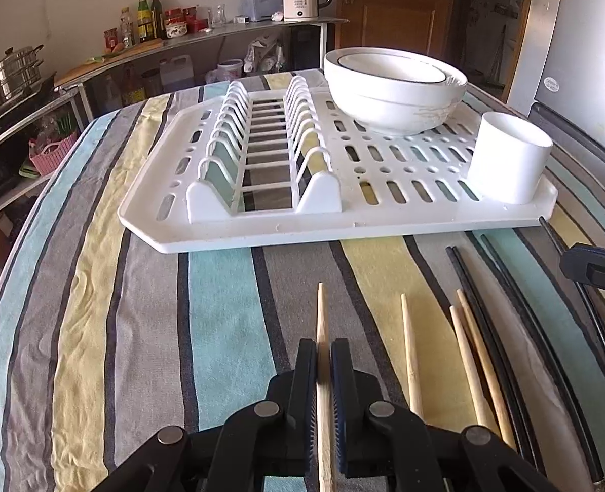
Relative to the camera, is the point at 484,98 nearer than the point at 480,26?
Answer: yep
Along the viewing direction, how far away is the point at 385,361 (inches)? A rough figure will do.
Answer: 6
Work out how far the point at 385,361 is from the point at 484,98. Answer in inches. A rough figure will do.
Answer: 21
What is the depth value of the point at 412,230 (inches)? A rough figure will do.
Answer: 8
